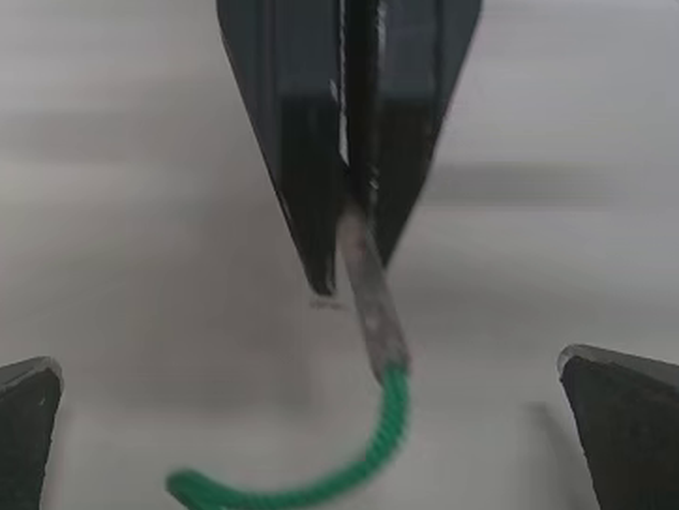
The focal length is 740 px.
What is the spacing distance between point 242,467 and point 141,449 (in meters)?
0.015

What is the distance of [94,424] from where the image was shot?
0.102m

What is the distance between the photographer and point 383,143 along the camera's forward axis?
91 millimetres

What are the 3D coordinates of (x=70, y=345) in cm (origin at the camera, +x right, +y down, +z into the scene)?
(-4.3, 1.4, 11.3)

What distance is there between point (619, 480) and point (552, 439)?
0.91 inches

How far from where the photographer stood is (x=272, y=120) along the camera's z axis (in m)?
0.089

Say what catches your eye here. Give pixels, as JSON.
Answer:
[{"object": "lace", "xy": [291, 501]}]

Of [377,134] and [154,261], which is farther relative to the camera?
[154,261]

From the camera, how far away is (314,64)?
8.8 cm

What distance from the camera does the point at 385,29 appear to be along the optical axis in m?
0.088

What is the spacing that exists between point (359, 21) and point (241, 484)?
0.062 meters

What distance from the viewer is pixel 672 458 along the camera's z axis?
0.254 ft

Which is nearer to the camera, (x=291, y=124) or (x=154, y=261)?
(x=291, y=124)

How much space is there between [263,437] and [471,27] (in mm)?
60

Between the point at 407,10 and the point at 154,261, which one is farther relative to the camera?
the point at 154,261

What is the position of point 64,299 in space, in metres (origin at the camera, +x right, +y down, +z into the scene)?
(-0.047, 0.007, 0.121)

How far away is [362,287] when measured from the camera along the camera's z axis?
0.302ft

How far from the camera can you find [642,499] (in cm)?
8.2
